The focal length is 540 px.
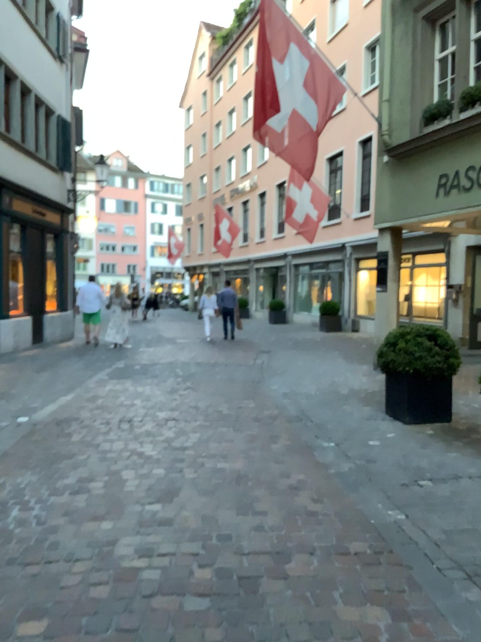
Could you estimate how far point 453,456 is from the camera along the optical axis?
436 centimetres

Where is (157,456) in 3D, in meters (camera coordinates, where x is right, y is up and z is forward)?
(-0.63, -1.09, 4.12)

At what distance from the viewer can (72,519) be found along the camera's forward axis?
300cm

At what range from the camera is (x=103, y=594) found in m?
2.26

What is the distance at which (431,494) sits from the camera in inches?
141

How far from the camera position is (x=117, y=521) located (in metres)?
2.97

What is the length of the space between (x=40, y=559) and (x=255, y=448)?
2147 millimetres

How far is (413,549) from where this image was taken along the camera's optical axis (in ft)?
9.27

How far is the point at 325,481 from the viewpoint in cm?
375

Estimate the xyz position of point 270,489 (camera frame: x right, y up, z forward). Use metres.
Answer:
(0.20, -1.15, 3.54)

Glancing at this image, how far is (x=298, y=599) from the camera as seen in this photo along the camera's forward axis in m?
2.29

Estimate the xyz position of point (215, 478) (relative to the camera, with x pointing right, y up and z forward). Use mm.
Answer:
(-164, -1125, 3674)

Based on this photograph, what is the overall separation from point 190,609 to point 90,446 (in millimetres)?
2411

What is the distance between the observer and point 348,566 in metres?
2.59
